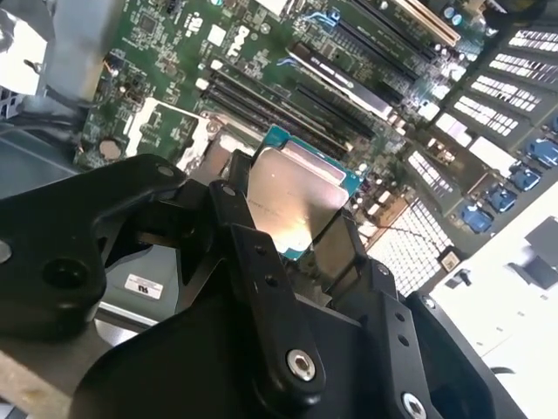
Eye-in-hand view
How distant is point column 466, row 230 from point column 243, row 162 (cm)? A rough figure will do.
Approximately 20cm.
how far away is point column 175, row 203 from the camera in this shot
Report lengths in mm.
About 104mm.
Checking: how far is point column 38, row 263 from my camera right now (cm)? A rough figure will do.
It's about 6cm away.
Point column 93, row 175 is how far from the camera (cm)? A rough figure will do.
Estimated at 9cm.
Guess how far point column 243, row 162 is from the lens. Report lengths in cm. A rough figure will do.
14cm or so.
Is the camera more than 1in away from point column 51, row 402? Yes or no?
Yes.
